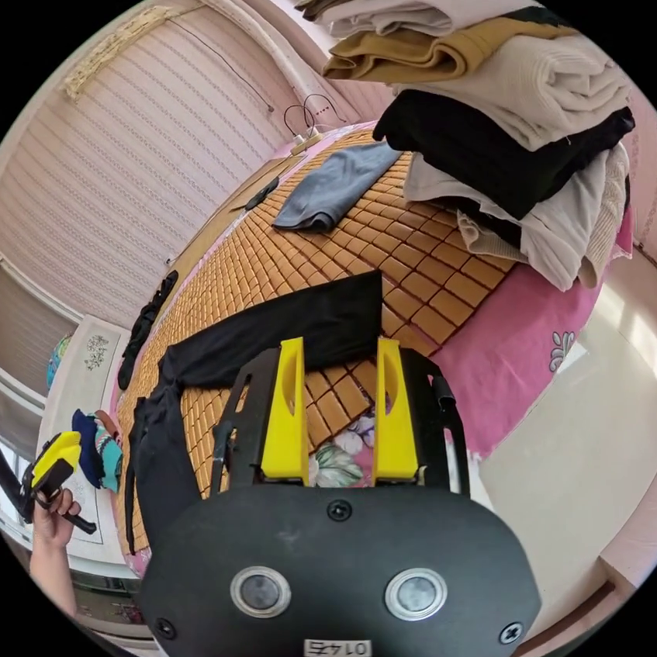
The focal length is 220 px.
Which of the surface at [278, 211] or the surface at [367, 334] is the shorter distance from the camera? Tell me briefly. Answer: The surface at [367, 334] is closest.
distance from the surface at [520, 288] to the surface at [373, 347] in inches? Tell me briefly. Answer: The distance is about 6.1 inches.
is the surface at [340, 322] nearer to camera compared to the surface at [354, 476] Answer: no
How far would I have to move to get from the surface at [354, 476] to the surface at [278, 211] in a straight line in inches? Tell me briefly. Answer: About 24.5 inches apart.
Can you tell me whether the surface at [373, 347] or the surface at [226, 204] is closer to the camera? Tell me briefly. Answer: It looks like the surface at [373, 347] is nearer.
